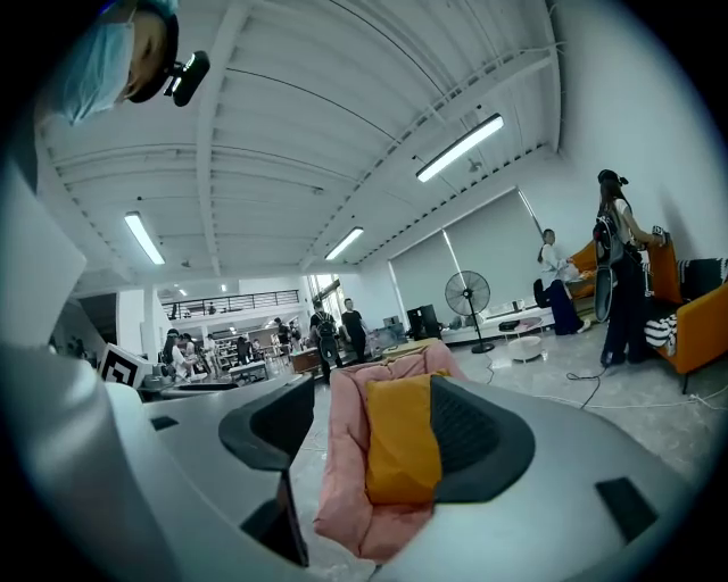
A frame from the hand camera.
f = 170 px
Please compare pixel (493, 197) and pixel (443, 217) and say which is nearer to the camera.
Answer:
Pixel (493, 197).
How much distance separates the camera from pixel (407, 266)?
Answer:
4.39 meters.
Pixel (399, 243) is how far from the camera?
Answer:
4.29 meters.
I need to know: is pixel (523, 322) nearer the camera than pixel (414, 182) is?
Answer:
Yes.
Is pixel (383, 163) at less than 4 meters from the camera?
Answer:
Yes.
